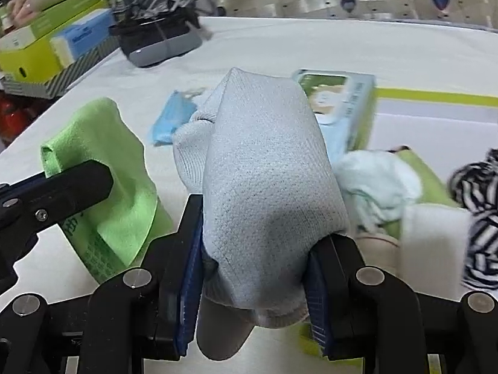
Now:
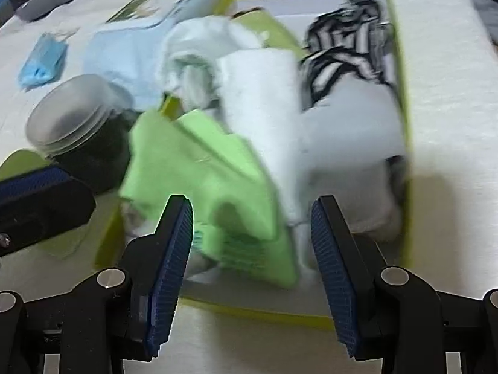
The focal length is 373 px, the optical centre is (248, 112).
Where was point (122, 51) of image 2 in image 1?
hidden
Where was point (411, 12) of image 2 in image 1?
out of view
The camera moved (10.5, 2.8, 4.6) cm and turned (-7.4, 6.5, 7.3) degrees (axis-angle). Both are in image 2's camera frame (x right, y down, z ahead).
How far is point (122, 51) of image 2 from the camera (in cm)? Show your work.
Same point in image 1: hidden, so can't triangulate
Depth ≈ 26.8 cm
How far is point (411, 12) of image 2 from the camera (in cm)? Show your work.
Same point in image 1: out of view, so can't triangulate
Depth ≈ 31.9 cm
